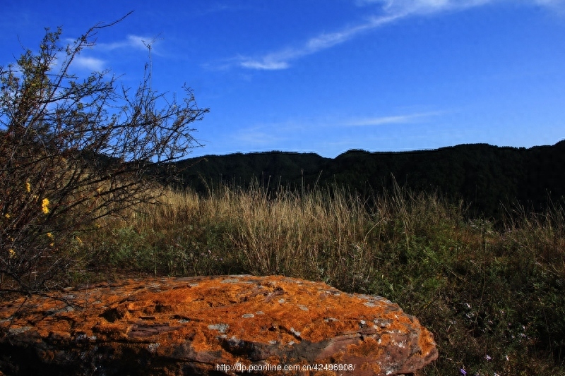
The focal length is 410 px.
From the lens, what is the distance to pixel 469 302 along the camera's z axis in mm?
4160

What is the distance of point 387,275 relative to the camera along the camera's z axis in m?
4.45

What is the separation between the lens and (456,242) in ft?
18.3

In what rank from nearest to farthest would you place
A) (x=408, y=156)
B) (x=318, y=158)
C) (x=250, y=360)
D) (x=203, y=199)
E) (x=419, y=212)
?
(x=250, y=360)
(x=419, y=212)
(x=203, y=199)
(x=408, y=156)
(x=318, y=158)

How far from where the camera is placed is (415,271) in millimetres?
4676

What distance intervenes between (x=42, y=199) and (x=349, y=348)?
286cm

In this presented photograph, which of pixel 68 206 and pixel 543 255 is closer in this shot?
pixel 68 206

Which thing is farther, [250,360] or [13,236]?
[13,236]

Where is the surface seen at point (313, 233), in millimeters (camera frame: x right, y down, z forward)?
(429, 630, 5754)

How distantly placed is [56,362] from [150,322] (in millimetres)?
526

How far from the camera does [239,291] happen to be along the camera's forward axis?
2.65 metres

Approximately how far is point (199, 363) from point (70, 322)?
911 millimetres

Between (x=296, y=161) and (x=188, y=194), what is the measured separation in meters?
11.4

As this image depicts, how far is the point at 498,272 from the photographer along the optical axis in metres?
4.87

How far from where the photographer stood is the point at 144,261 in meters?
4.77

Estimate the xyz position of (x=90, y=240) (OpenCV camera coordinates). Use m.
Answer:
(-2.66, 0.73, 5.71)

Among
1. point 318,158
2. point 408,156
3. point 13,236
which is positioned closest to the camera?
point 13,236

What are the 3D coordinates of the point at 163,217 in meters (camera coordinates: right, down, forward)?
(-2.36, 0.59, 8.19)

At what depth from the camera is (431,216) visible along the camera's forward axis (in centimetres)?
643

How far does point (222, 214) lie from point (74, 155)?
145 inches

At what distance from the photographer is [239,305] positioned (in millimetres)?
2453

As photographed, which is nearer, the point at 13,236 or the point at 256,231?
the point at 13,236

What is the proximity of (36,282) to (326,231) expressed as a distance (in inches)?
144
